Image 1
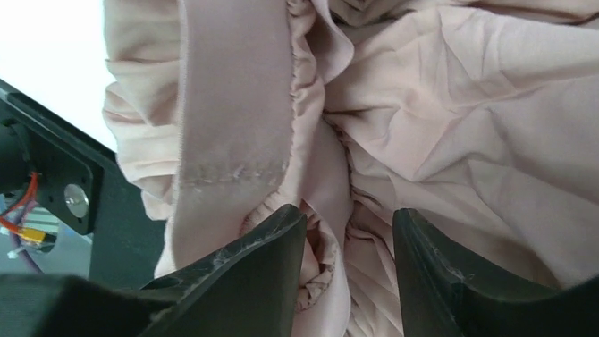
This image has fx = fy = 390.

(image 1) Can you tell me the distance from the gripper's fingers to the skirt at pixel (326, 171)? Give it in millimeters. 23
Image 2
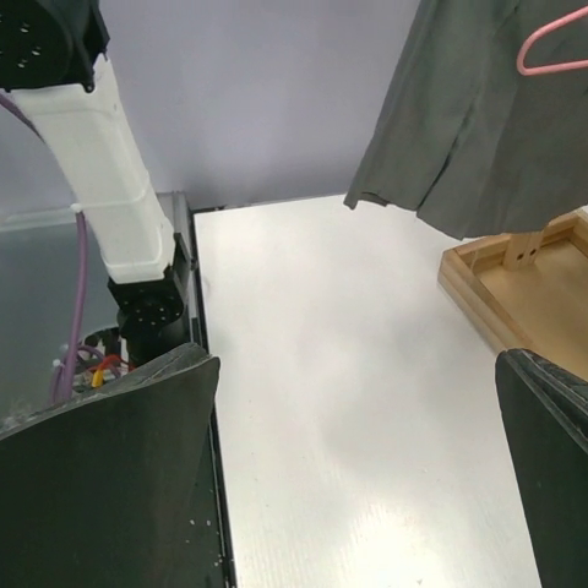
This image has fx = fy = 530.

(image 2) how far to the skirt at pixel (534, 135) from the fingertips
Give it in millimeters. 379
